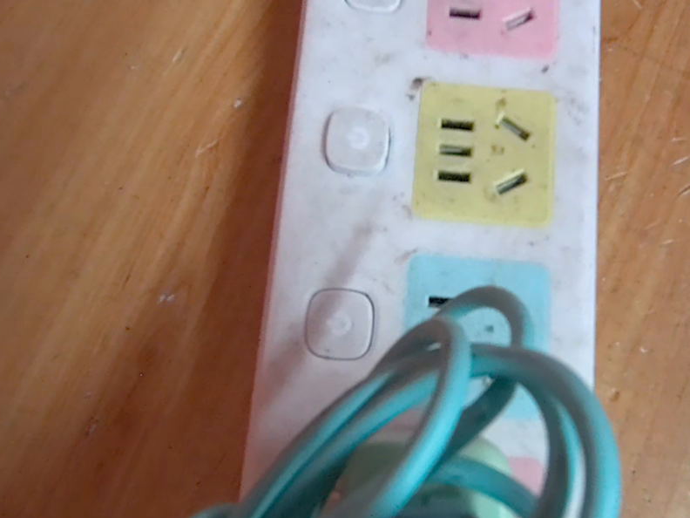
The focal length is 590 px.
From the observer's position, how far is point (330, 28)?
0.509 ft

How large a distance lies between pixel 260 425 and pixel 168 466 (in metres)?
0.044

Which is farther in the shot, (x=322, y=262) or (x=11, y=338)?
(x=11, y=338)

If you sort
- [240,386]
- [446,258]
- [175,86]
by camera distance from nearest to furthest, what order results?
[446,258], [240,386], [175,86]

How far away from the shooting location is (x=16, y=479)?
167 millimetres

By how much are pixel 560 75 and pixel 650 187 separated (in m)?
0.049

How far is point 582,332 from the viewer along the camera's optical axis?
129 mm

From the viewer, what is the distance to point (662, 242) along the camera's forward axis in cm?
16.2

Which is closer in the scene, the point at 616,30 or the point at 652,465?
the point at 652,465

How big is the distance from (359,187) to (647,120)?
3.79 inches

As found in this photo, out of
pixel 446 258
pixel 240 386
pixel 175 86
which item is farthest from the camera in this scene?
pixel 175 86

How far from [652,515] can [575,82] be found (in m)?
0.109

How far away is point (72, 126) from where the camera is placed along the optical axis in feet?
0.626

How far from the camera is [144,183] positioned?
0.184 meters

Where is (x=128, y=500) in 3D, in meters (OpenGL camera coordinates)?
(-0.055, -0.060, -0.163)

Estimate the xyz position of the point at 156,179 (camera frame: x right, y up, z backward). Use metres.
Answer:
(-0.053, 0.021, -0.184)

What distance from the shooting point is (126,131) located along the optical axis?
0.619 feet

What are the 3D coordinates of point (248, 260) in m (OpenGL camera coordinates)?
(-0.026, -0.001, -0.175)

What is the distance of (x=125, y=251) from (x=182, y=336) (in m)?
0.029

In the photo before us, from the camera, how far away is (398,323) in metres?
0.134

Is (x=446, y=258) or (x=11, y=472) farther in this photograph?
(x=11, y=472)

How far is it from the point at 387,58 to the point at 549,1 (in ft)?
0.147

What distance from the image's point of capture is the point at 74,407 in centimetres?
17.0
